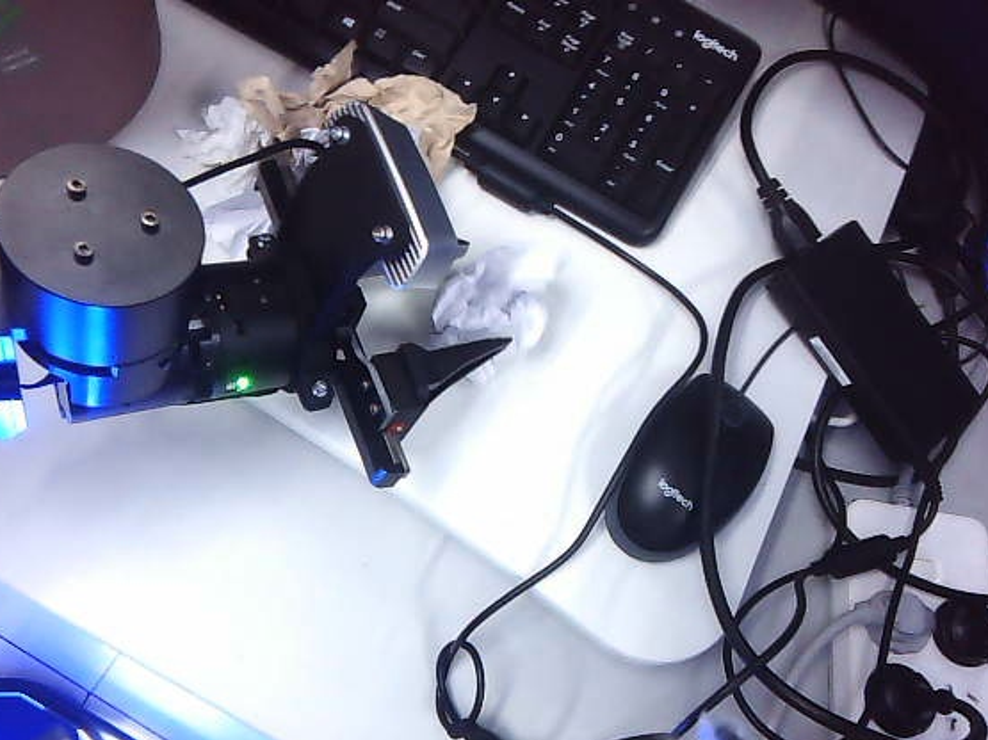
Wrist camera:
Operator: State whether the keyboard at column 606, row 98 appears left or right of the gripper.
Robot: right
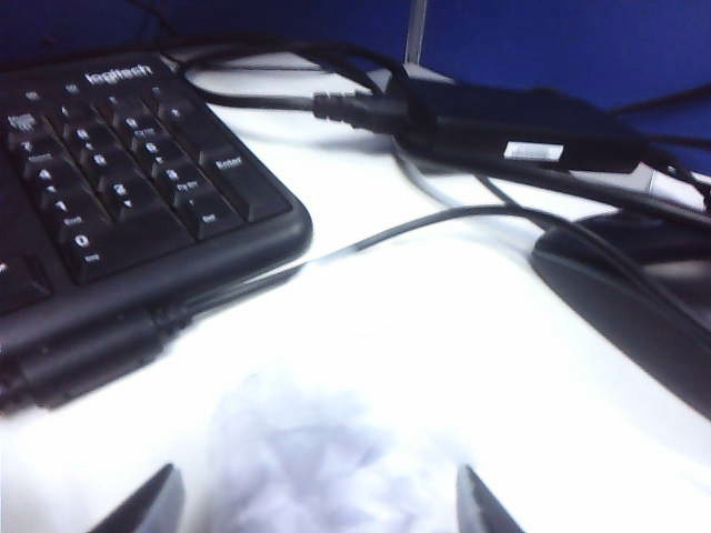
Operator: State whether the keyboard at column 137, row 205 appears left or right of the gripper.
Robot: left
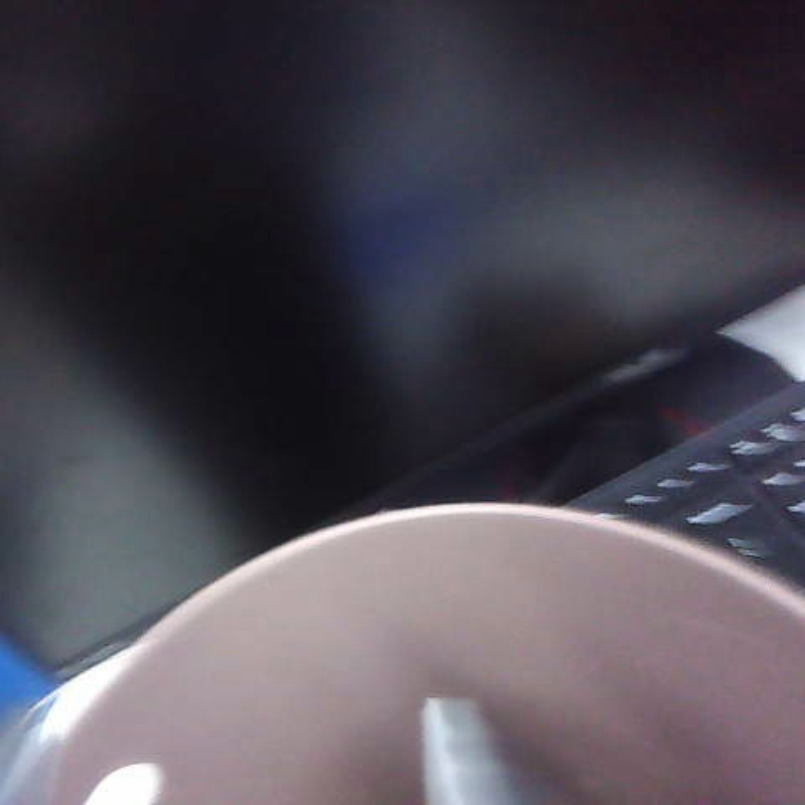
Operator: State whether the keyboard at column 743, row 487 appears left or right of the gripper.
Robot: right
